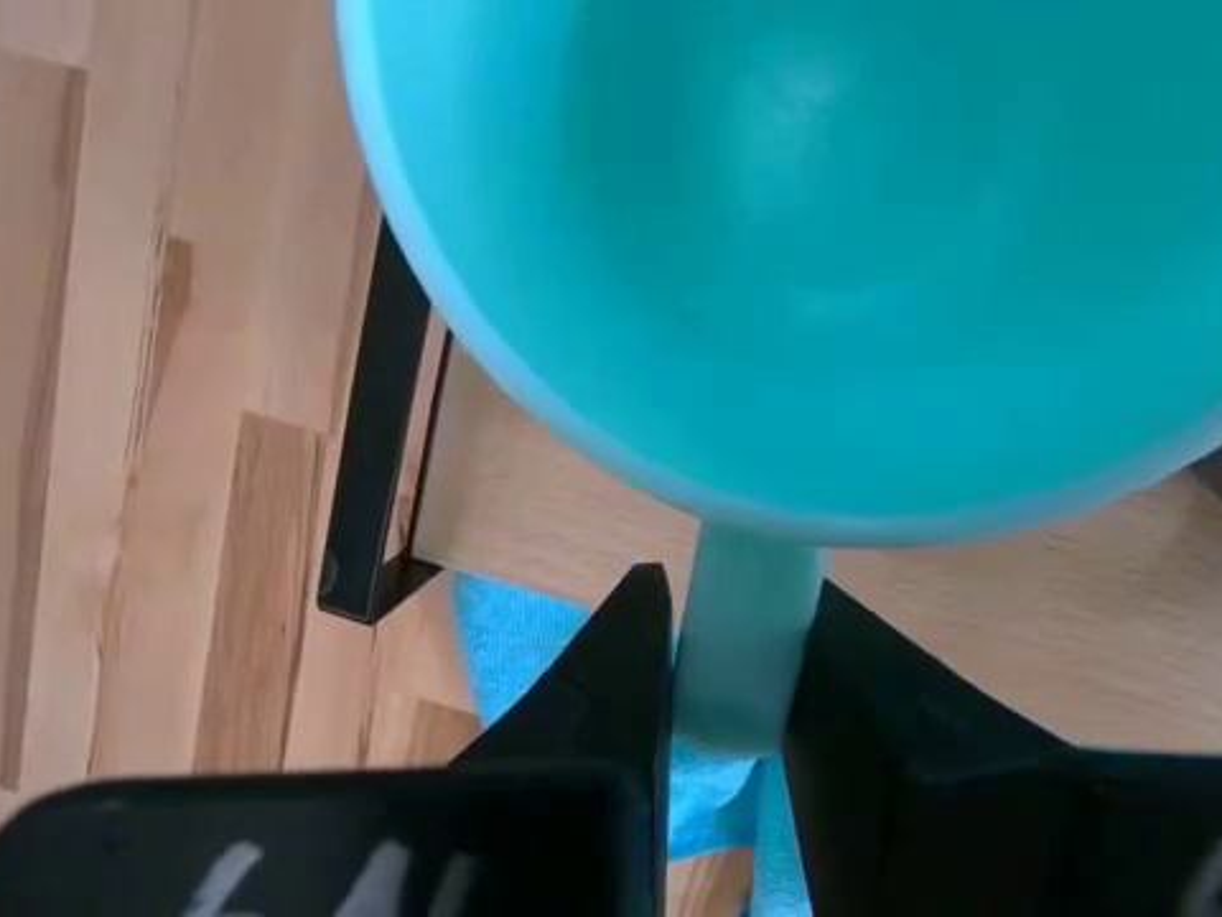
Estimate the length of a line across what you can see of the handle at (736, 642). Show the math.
Actual span ≈ 1.3 cm
Edge pixels: (680, 629), (801, 657)
Span in the image = √((801 - 680)² + (657 - 629)²) = 124 px
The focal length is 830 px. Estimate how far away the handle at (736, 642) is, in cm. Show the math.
Distance from the camera = focal length × actual span / span in the image = 830 × 1.3 / 124 = 8.7 cm
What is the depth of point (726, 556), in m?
0.086
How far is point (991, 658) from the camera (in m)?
0.172
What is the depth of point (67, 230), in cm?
34.6
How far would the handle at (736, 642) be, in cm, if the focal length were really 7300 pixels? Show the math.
Distance from the camera = focal length × actual span / span in the image = 7300 × 1.3 / 124 = 76.5 cm
